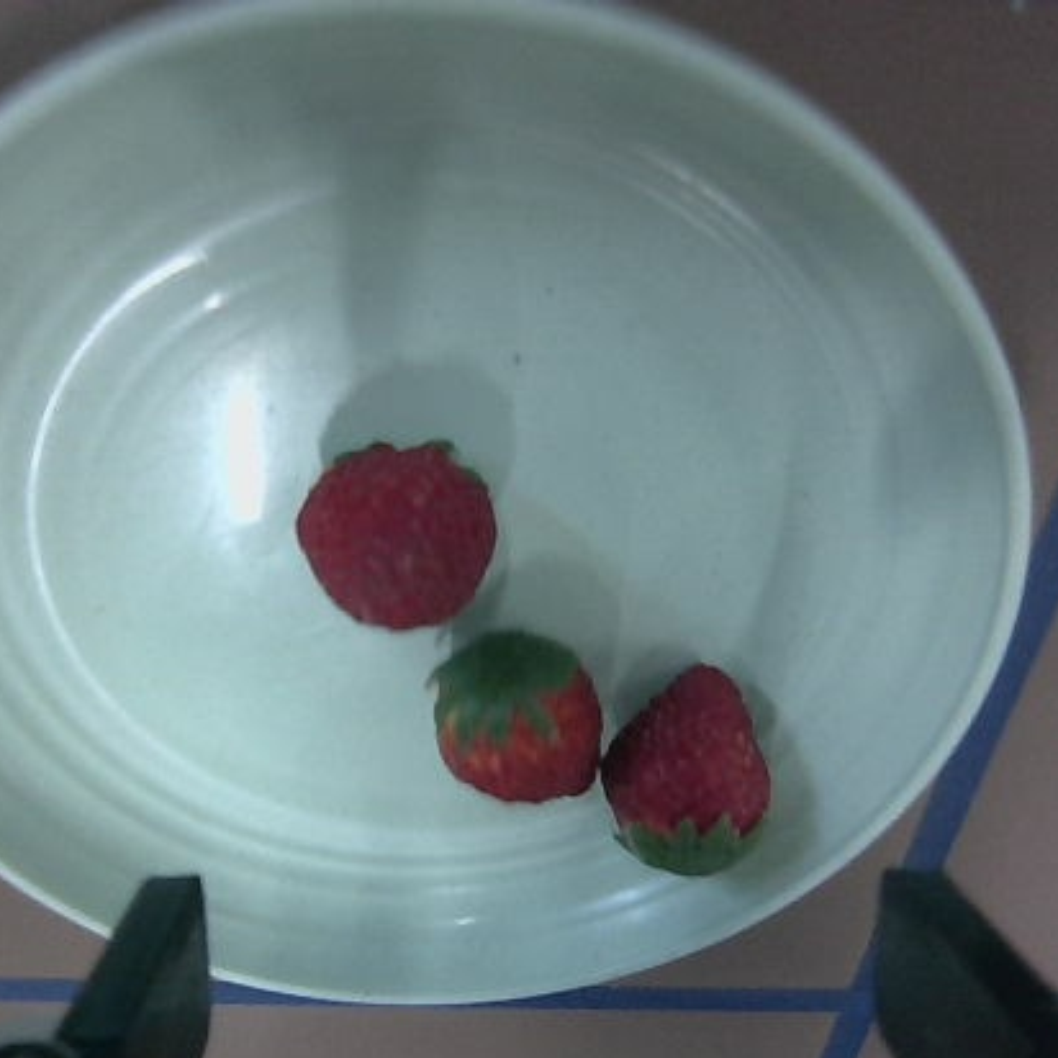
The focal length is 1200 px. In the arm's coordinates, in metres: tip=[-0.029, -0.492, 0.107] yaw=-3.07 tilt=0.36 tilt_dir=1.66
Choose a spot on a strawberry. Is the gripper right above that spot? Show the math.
Strawberry: at (396, 525)
Where the gripper would land: (520, 613)
Offset right in the picture ≈ -0.020 m
Offset up in the picture ≈ 0.031 m
Picture right, in the arm's axes = (cos(yaw), sin(yaw)) = (cos(-3.07), sin(-3.07)) = (-0.997, -0.072)
Picture up, in the arm's axes = (-sin(yaw), cos(yaw)) = (0.072, -0.997)
Move = offset right × picture right + offset up × picture up = -0.020 × (-0.997, -0.072) + 0.031 × (0.072, -0.997) = (0.022, -0.029) m
New position = tip + move = (-0.029, -0.492) + (0.022, -0.029) = (-0.007, -0.521) m
Length of the move = √(0.022² + (-0.029)²) = 0.036 m
Lined up (within 0.02 m)? 0.036 ≥ 0.02, so no
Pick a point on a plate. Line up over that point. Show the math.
Plate: at (255, 242)
Where the gripper would land: (520, 613)
Offset right in the picture ≈ -0.039 m
Offset up in the picture ≈ 0.071 m
Picture right, in the arm's axes = (cos(yaw), sin(yaw)) = (cos(-3.07), sin(-3.07)) = (-0.997, -0.072)
Picture up, in the arm's axes = (-sin(yaw), cos(yaw)) = (0.072, -0.997)
Move = offset right × picture right + offset up × picture up = -0.039 × (-0.997, -0.072) + 0.071 × (0.072, -0.997) = (0.044, -0.068) m
New position = tip + move = (-0.029, -0.492) + (0.044, -0.068) = (0.015, -0.560) m
Length of the move = √(0.044² + (-0.068)²) = 0.081 m
Lined up already (within 0.02 m)? 0.081 ≥ 0.02, so no
